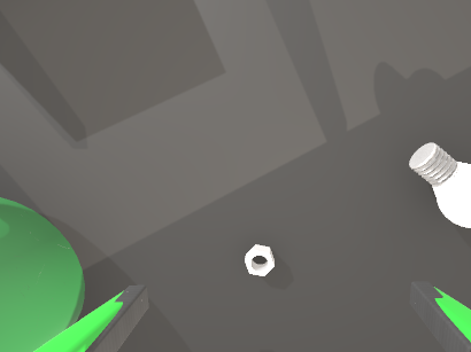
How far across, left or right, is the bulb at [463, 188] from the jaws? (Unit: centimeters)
Right 7.4 centimeters
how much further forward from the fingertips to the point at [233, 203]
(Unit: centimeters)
3.2 centimeters
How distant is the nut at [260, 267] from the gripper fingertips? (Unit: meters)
0.032 meters
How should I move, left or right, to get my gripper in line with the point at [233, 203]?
Left
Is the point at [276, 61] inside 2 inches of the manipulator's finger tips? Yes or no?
No
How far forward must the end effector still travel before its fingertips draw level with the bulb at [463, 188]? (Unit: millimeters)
9 millimeters
